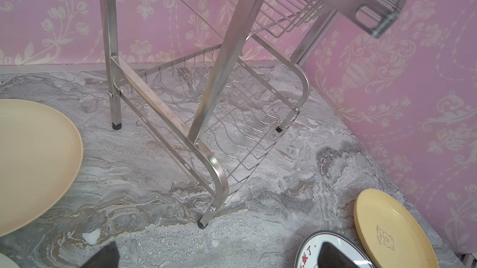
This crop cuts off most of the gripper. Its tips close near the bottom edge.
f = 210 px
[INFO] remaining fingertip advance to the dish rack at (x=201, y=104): 130 mm
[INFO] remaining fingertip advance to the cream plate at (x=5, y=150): 199 mm
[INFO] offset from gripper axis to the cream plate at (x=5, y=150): left by 304 mm; down by 63 mm
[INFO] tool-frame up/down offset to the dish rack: up by 23 mm
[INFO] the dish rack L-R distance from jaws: left by 14 mm
